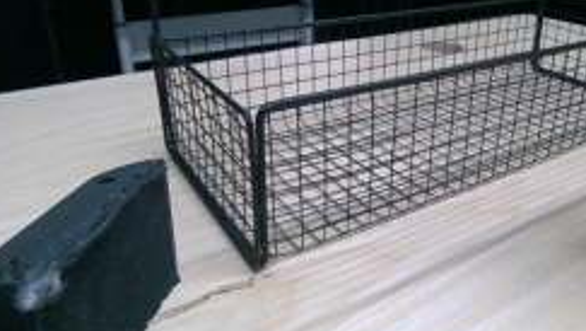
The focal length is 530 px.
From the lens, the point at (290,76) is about 506 mm away.
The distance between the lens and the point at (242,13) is 2144 mm.
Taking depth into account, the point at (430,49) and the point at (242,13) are 1677 mm apart.
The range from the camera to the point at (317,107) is 426 mm.
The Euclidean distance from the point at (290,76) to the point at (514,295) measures 333 mm.
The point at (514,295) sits 223 mm from the camera.
